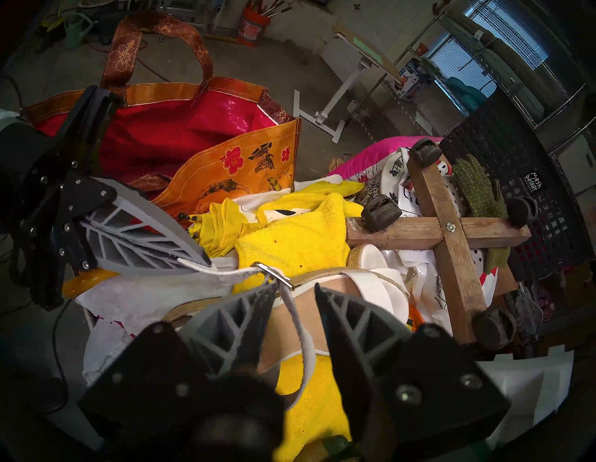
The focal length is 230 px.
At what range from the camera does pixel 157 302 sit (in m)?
0.185

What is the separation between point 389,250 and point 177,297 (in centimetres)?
29.6

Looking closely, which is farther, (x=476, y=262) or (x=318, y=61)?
(x=318, y=61)

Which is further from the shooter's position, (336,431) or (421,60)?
(421,60)

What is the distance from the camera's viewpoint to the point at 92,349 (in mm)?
189

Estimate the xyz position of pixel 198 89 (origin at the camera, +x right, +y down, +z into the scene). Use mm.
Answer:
(-167, -230, 359)

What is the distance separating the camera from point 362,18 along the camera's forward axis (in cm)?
235.7

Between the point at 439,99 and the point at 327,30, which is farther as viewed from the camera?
the point at 327,30

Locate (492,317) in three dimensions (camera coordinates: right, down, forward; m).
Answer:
(0.222, 0.106, 0.215)

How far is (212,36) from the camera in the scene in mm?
1964

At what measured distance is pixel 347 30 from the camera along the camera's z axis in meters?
1.531

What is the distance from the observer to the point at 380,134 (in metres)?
2.415

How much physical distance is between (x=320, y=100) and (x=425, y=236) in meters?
2.457

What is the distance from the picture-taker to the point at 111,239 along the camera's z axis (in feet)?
0.377

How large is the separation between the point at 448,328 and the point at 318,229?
0.311 m

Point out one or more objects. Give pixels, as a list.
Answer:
- buckle (274, 274)

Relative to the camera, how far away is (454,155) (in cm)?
58.9

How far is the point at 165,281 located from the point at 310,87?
272.8cm
